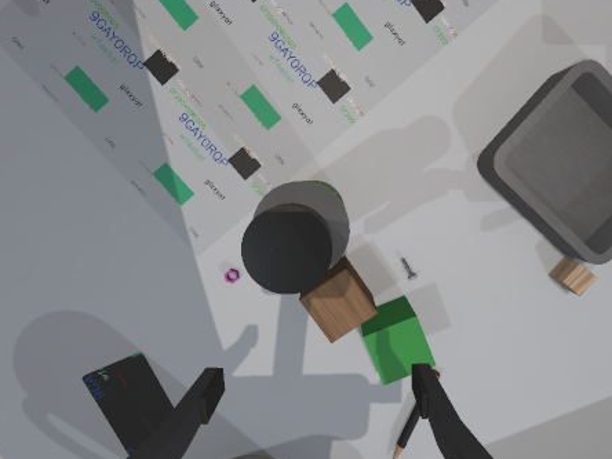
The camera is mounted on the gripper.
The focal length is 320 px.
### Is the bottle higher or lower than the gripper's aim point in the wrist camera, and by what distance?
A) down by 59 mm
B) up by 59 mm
B) up by 59 mm

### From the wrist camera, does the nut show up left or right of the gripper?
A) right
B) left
B) left

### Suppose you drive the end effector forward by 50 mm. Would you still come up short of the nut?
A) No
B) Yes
B) Yes

